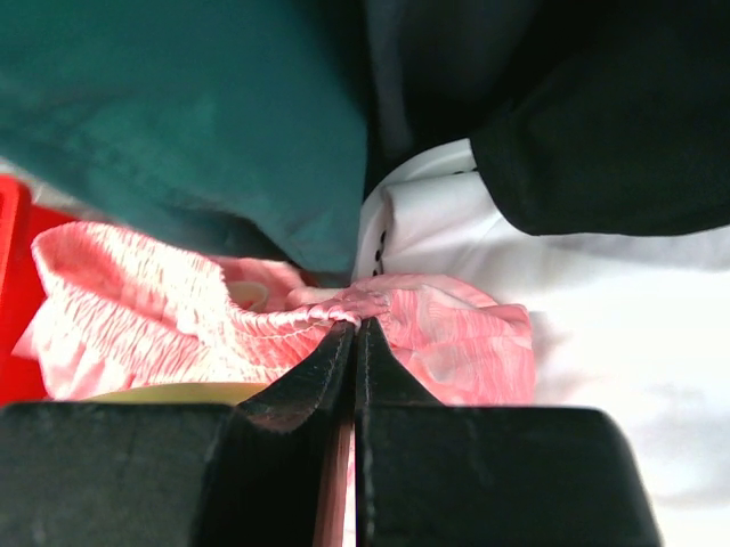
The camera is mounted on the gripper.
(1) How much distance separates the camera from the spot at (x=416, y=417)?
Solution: approximately 3.3 centimeters
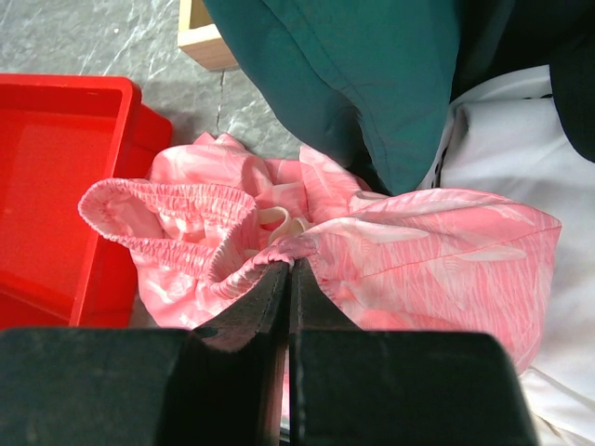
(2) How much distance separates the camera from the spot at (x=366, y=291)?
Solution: approximately 18.8 centimeters
